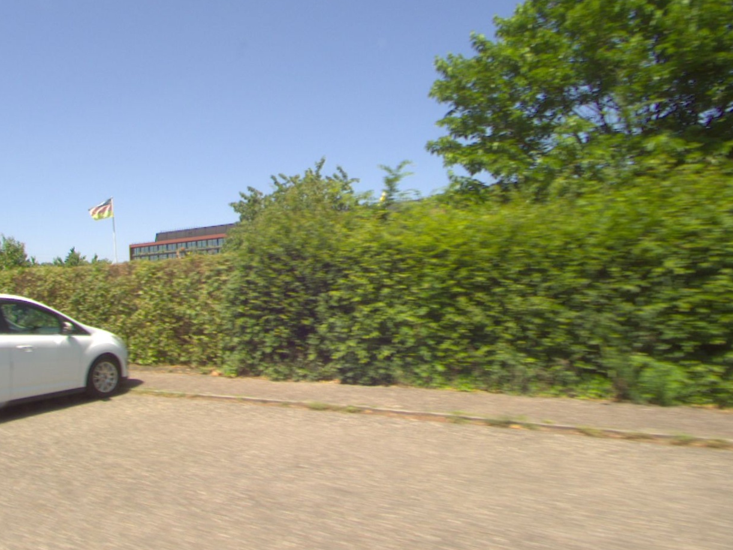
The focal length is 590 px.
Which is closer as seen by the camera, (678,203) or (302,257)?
(678,203)

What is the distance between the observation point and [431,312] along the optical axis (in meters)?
8.39

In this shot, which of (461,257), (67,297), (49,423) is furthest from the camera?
(67,297)

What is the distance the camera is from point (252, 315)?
963cm

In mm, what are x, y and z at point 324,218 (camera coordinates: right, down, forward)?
(-712, -896, 9827)

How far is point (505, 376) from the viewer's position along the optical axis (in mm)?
7940

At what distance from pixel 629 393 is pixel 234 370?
5.85 metres

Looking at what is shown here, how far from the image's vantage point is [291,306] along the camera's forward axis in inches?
364

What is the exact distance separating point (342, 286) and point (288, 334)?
119 centimetres

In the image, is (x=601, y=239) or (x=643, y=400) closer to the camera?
(x=643, y=400)

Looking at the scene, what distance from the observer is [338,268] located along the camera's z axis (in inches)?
357

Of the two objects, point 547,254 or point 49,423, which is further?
point 547,254

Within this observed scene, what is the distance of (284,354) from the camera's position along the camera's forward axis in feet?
31.1

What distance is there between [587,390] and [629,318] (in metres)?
0.96

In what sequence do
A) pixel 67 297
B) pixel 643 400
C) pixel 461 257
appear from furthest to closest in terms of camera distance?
1. pixel 67 297
2. pixel 461 257
3. pixel 643 400

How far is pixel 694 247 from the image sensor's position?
7.08 meters

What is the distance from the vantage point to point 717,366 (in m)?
7.00

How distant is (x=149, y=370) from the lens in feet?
34.4

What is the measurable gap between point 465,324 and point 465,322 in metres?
0.03

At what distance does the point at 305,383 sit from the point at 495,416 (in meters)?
3.31

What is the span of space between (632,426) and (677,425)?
1.50 feet

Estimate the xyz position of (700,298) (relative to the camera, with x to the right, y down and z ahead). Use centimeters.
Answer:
(364, 26, 699)

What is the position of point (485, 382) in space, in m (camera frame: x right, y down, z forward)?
(1.56, 1.38, 7.99)
